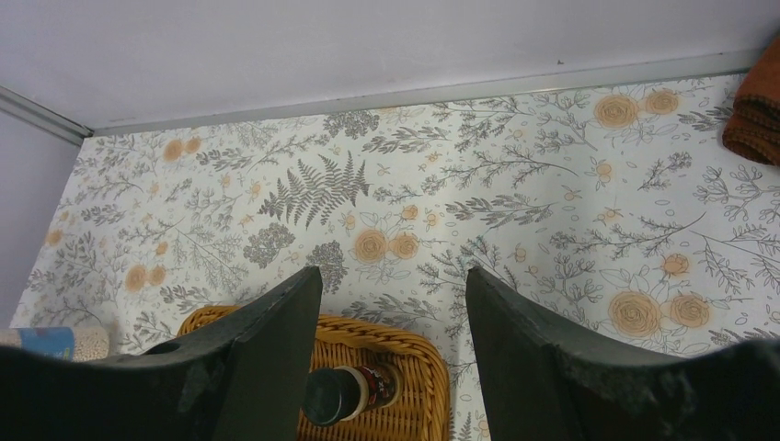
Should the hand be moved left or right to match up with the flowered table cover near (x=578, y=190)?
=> right
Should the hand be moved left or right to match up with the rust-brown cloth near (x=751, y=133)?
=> right
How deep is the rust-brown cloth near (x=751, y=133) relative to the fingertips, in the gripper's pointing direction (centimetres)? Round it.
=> 19 centimetres
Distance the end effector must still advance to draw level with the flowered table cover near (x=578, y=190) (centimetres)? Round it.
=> 19 centimetres
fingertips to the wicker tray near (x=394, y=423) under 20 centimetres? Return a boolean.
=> false
